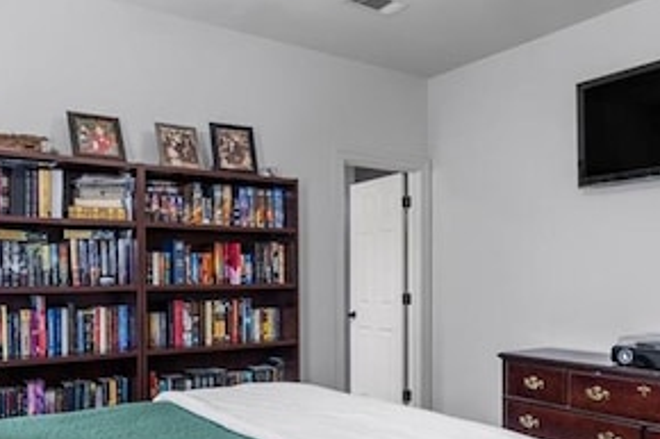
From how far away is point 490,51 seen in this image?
4.31 m

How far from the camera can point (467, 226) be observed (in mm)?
4459

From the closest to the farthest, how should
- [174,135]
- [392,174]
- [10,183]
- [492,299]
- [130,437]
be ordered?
1. [130,437]
2. [10,183]
3. [174,135]
4. [492,299]
5. [392,174]

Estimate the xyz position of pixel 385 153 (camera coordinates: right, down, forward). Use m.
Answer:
(0.38, -0.44, 4.56)

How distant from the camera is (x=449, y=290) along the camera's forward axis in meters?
4.52

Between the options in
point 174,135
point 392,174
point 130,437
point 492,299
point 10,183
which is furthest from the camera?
point 392,174

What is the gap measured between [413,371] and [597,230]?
167 centimetres

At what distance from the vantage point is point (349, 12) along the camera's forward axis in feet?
12.1

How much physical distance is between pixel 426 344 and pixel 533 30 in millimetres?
2157

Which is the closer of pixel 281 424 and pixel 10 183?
pixel 281 424

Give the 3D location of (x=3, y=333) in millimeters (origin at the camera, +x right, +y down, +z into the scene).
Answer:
(-1508, 529, 2841)

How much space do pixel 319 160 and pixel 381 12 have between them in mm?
997

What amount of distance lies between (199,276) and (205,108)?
1012mm

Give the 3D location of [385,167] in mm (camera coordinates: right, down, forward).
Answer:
(383, -348, 4555)

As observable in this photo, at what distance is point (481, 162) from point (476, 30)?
872 mm

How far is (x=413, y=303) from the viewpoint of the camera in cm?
471

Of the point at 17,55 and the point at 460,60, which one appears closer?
the point at 17,55

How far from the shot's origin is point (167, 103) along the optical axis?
12.0 feet

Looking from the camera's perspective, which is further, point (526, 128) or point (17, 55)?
point (526, 128)

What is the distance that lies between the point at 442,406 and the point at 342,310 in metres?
1.08

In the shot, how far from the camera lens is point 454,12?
12.1 ft

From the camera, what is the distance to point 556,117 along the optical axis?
13.1ft

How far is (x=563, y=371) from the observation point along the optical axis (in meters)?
3.25
